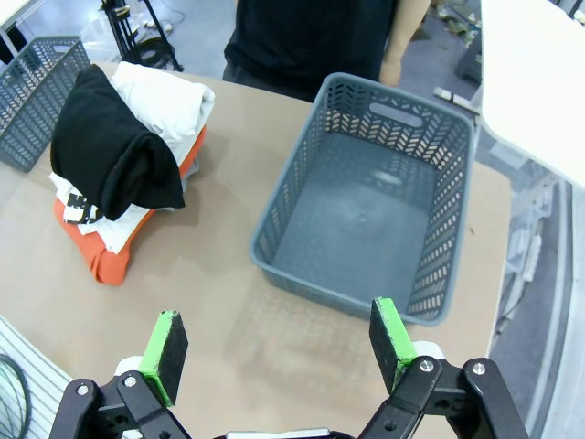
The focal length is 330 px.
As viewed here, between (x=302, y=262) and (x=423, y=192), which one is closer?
(x=302, y=262)

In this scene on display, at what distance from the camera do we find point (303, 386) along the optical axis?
404 millimetres

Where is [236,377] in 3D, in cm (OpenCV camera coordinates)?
(-7.4, 19.7, 40.8)

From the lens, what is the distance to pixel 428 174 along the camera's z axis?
0.519m

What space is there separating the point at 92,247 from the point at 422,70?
6.826ft

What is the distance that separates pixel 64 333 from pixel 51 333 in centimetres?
3.0

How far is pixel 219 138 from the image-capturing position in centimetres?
55.0

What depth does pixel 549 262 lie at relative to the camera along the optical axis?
136.1cm

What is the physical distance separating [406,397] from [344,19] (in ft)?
2.225

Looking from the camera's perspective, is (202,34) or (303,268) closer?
(303,268)

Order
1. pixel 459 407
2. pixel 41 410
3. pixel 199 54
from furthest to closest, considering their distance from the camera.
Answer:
pixel 199 54
pixel 41 410
pixel 459 407

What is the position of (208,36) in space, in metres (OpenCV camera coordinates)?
(-0.570, -1.315, 1.971)

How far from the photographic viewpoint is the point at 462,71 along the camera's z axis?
1.788 metres

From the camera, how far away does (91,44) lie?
1843 mm

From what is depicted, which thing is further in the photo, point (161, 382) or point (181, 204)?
point (181, 204)

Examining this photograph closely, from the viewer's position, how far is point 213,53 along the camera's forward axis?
1.890 meters

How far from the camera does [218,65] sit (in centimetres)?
184.4

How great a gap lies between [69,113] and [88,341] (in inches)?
13.01

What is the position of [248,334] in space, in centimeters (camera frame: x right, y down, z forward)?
(-5.9, 14.2, 43.0)

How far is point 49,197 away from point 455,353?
2.421 feet

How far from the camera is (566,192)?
149.9 cm

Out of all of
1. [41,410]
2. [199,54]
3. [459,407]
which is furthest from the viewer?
[199,54]

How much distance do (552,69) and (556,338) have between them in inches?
49.44
